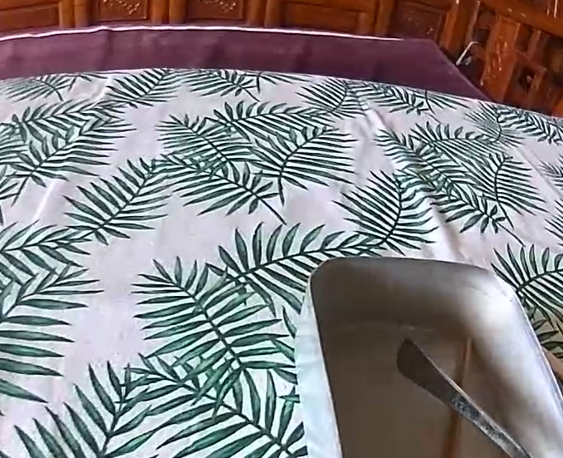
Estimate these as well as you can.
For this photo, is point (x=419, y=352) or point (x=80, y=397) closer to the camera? It's point (x=80, y=397).
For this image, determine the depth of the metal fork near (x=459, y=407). I'd estimate 26 cm.
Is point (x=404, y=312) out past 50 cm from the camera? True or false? false
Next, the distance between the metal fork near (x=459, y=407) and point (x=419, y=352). My estimate is 4 cm.
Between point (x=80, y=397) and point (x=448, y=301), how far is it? Best guess: 21 cm.
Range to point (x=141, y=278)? 31 cm.
